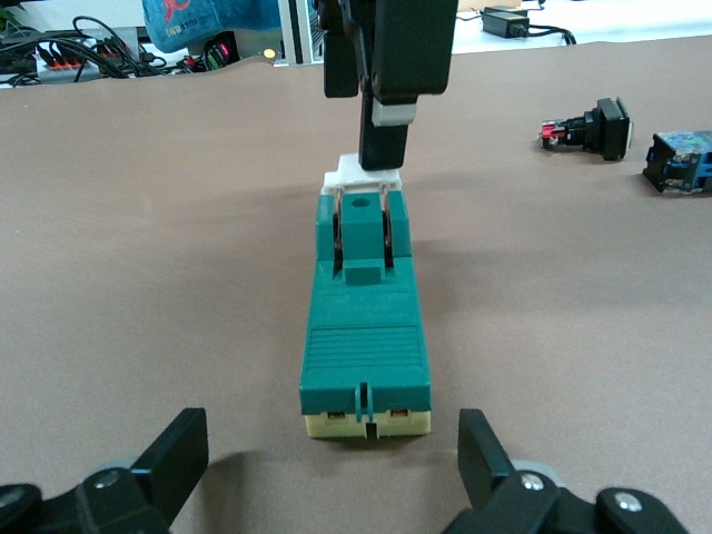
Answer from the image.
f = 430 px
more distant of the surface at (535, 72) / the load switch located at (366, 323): the surface at (535, 72)
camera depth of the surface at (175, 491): 12.7 cm
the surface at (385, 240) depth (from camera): 19.5 cm
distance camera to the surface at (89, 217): 30.2 cm
